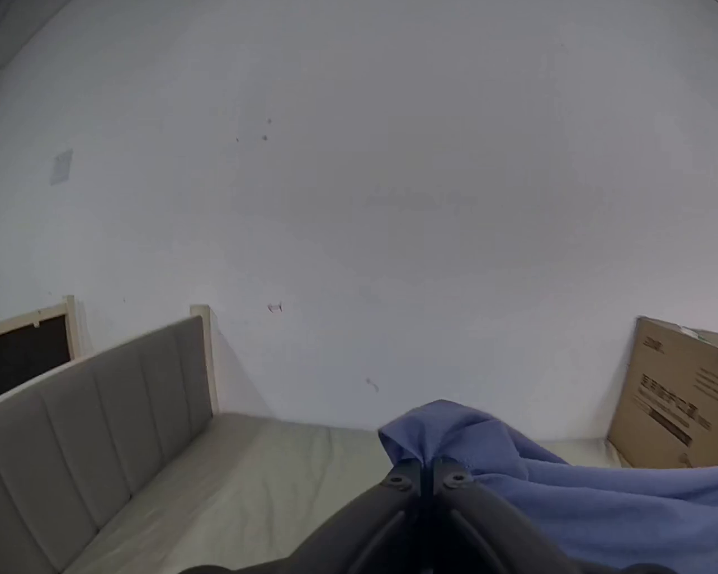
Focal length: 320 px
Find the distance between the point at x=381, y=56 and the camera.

From the viewpoint of this photo, the point at x=381, y=56 is 34.9 in away.

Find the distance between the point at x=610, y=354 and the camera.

From the viewpoint of this photo, the point at x=610, y=354 is 33.5 in away.

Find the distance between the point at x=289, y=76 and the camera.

From the viewpoint of this photo, the point at x=289, y=76 is 37.1 in away.

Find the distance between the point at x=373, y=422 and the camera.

From the viewpoint of this photo, the point at x=373, y=422 is 39.7 in away.

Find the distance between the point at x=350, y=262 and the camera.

From the viewpoint of this photo, the point at x=350, y=262 is 38.2 in away.

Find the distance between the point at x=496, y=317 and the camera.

From the viewpoint of this photo, the point at x=496, y=317 is 35.9 in away.

